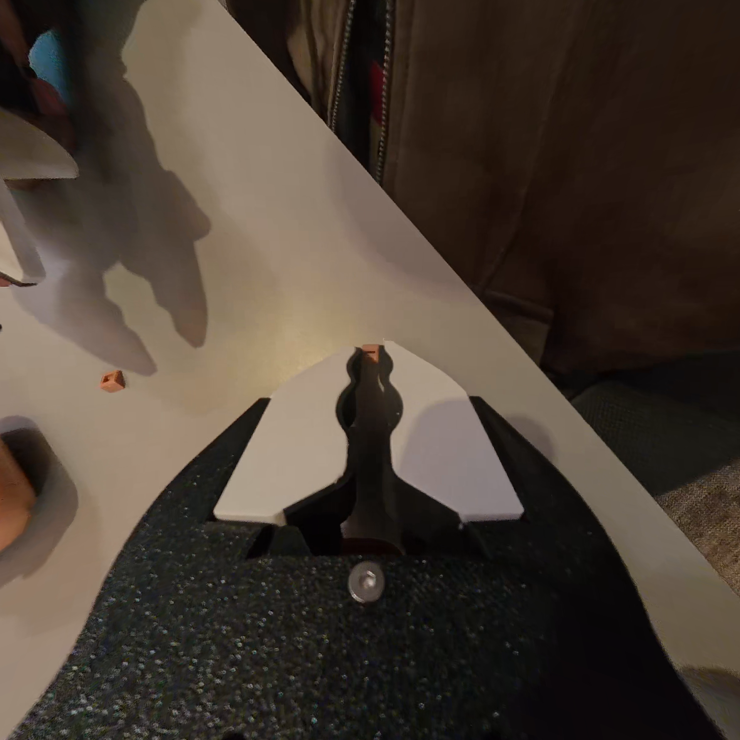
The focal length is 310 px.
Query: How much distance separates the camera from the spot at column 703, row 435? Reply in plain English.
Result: The spot at column 703, row 435 sits 21.6 centimetres from the camera.
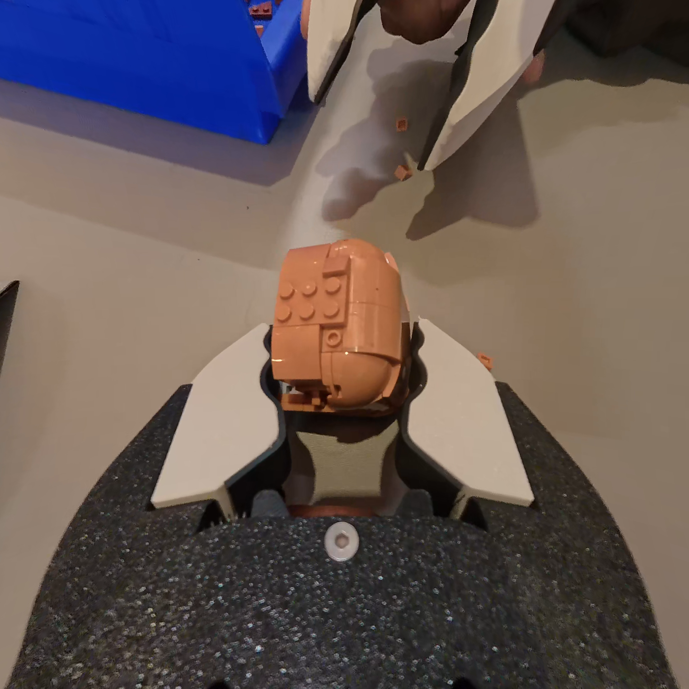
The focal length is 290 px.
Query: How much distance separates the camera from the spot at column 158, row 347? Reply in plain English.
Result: The spot at column 158, row 347 sits 15.2 centimetres from the camera.
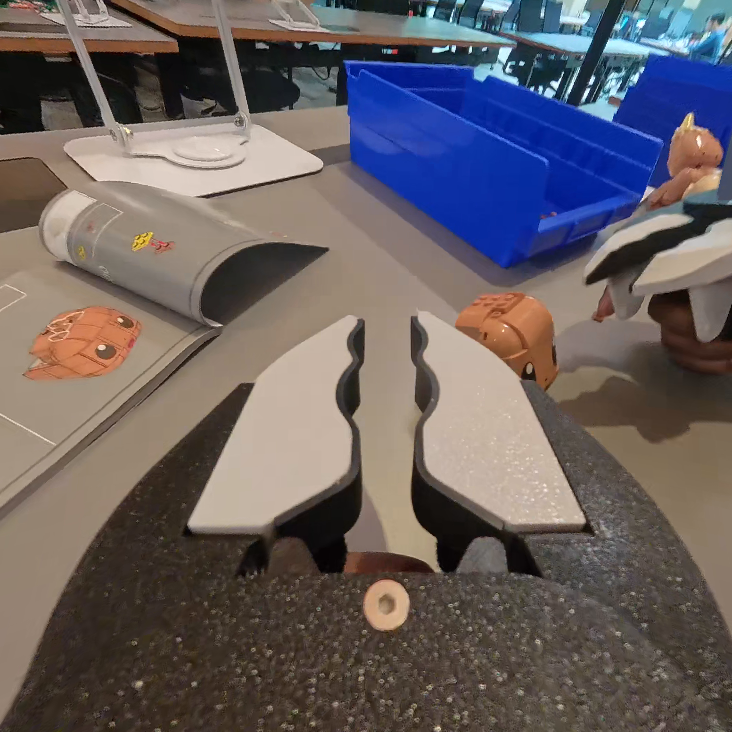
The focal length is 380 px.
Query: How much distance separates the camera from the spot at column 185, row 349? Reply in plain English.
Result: The spot at column 185, row 349 sits 22.8 centimetres from the camera.
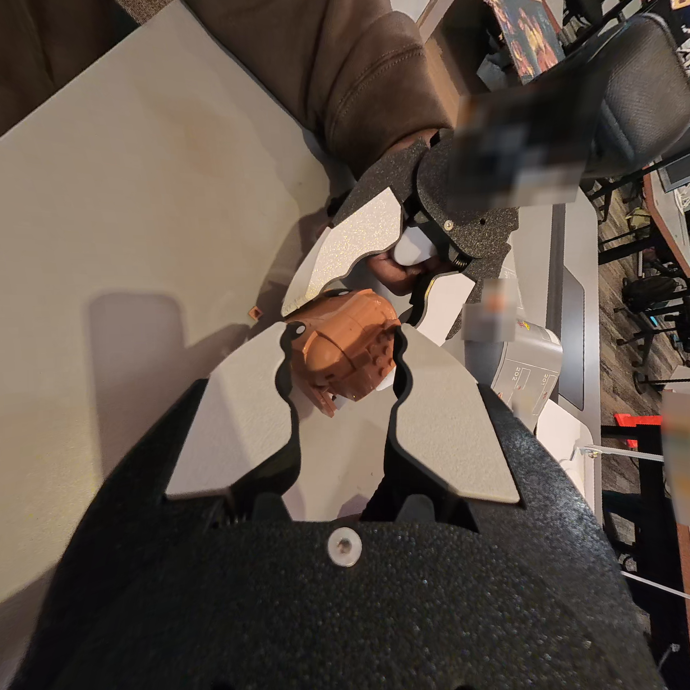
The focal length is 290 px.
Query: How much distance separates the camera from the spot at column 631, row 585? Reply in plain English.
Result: The spot at column 631, row 585 sits 124.9 centimetres from the camera.
